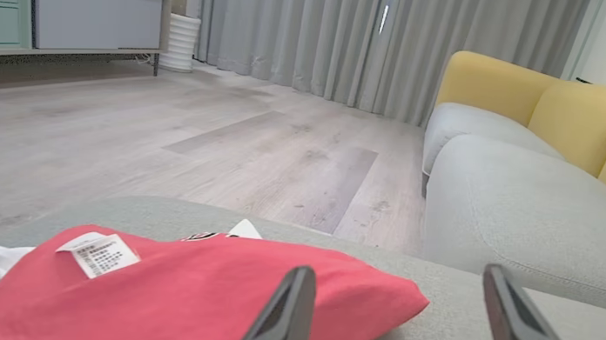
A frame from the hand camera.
[request] Q: distance between the spot at (370, 148) and the spot at (234, 12) in feet?
[reply] 6.4 feet
[request] How far is the spot at (106, 124) from where the picture was taken in feet?
[reply] 6.0 feet
[request] What depth would a depth sensor at the camera report for the spot at (83, 1) in feet?
[reply] 7.3 feet
[request] Is the spot at (370, 148) in excess of 6 feet from the lens? Reply YES or NO.
[reply] YES
[request] hey which is further back, the spot at (246, 246) or the spot at (168, 101)
[reply] The spot at (168, 101)
[request] What's the distance from my viewpoint to the spot at (234, 12) in feet?
[reply] 12.4 feet
